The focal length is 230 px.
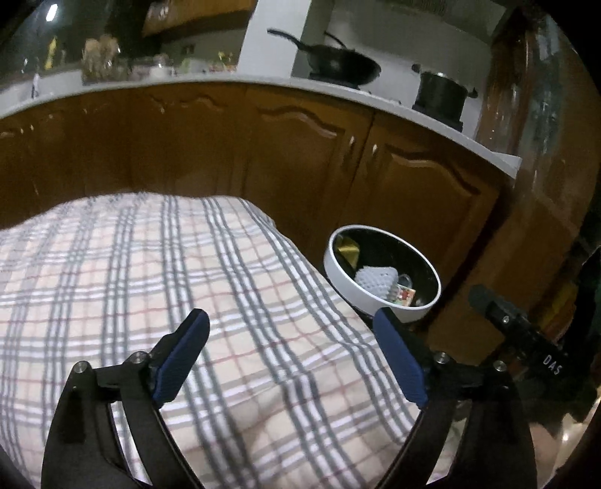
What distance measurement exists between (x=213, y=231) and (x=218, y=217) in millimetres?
44

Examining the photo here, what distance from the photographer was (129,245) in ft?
0.893

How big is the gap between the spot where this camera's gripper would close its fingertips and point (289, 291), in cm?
15.1

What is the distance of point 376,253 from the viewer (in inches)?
17.04

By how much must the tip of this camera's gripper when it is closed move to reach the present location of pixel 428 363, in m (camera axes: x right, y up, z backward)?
(0.049, -0.006, 0.067)

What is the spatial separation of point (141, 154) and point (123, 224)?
1.119 meters

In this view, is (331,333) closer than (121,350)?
No

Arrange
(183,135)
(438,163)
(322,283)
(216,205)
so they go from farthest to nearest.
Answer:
(183,135), (438,163), (216,205), (322,283)

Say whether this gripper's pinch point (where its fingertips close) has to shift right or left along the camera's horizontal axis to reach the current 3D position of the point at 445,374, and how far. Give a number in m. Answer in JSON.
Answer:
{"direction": "right", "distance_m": 0.054}

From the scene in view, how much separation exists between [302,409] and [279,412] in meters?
0.021

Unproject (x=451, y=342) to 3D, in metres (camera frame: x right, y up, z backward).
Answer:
(0.625, -0.362, -0.680)

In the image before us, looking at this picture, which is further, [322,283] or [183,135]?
[183,135]

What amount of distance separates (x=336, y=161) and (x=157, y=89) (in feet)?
3.284

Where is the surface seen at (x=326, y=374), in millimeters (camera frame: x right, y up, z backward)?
(33, -112, -183)

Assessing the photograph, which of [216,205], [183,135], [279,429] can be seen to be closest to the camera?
[279,429]

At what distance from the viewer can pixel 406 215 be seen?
2.109 ft

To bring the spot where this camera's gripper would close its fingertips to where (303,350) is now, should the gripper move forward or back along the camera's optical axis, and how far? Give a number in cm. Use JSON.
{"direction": "forward", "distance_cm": 8.1}

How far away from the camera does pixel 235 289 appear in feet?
0.856

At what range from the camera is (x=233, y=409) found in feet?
0.474

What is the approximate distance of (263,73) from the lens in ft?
2.944

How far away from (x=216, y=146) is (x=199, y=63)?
2.628 feet

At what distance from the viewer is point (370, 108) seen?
1.799 ft

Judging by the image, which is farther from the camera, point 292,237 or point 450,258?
point 292,237

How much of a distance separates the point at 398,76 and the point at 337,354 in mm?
1254

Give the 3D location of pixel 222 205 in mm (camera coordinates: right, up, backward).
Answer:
(-123, 79, -415)

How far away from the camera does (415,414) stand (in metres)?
0.162

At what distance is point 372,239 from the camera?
424 millimetres
